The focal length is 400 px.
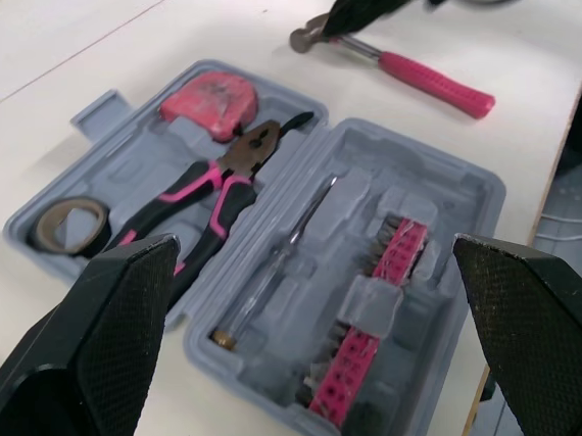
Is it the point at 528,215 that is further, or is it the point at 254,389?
the point at 528,215

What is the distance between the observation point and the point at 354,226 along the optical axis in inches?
9.72

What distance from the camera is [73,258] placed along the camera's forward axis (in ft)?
0.743

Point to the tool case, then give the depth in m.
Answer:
(464, 190), 0.269 m

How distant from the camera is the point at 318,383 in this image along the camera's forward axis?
19.0 cm

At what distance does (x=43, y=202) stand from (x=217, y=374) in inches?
5.95

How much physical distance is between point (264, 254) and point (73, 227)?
0.388 ft

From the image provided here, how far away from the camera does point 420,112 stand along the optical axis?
326 millimetres

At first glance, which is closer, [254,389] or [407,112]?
[254,389]

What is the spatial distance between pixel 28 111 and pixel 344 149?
0.807 feet

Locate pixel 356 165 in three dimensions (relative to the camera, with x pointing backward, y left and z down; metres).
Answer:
(-0.275, -0.044, -0.035)

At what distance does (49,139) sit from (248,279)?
193 mm

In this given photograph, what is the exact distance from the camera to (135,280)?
0.073 m

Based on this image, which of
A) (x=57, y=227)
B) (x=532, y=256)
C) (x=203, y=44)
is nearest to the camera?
(x=532, y=256)

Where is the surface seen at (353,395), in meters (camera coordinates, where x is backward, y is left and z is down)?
(-0.188, -0.029, 0.083)

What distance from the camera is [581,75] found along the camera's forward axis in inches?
14.48

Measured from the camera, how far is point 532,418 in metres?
0.073

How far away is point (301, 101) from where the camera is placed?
0.298m
